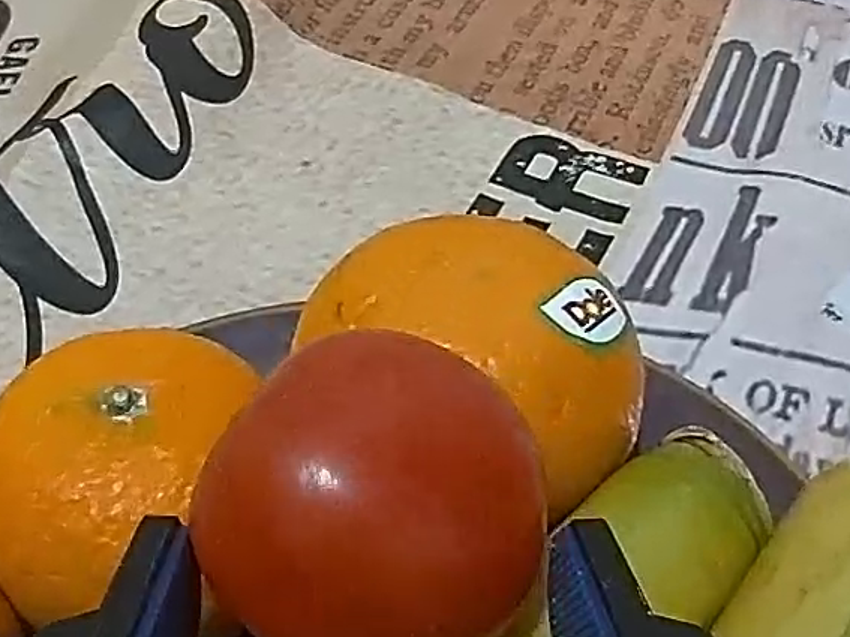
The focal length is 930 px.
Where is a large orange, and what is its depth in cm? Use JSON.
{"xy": [507, 297], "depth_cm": 15.5}
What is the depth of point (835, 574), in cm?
11.9
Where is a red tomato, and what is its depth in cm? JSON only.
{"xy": [365, 520], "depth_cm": 10.3}
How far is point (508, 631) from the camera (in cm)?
12.7
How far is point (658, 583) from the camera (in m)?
0.134
